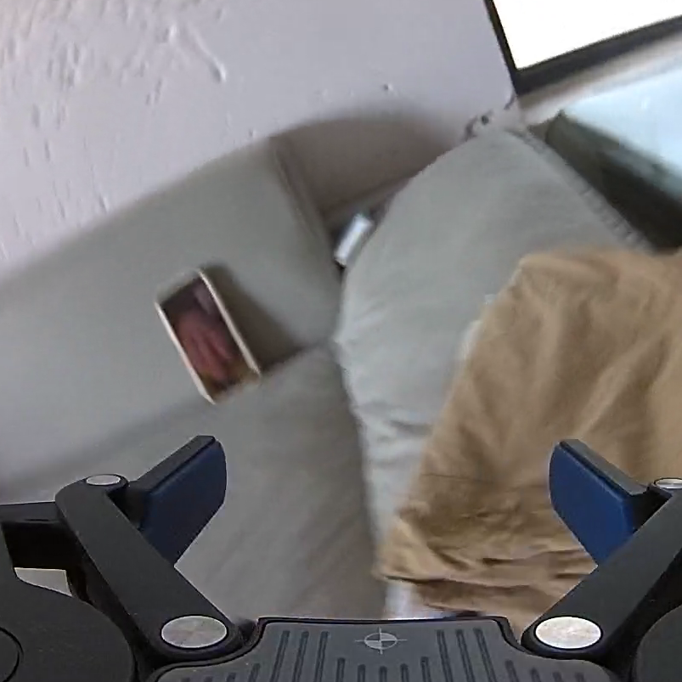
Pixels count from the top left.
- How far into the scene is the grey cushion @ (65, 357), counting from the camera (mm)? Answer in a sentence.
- The grey cushion @ (65, 357) has a depth from the camera of 827 millimetres.
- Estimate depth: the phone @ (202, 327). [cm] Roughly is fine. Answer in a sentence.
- The phone @ (202, 327) has a depth from the camera of 82 centimetres.
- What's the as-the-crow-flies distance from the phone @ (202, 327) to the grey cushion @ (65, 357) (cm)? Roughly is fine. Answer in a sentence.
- A straight line from the phone @ (202, 327) to the grey cushion @ (65, 357) would be 22 centimetres long.
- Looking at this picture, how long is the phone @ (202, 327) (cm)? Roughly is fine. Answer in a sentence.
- The object referred to as the phone @ (202, 327) is roughly 16 centimetres long.
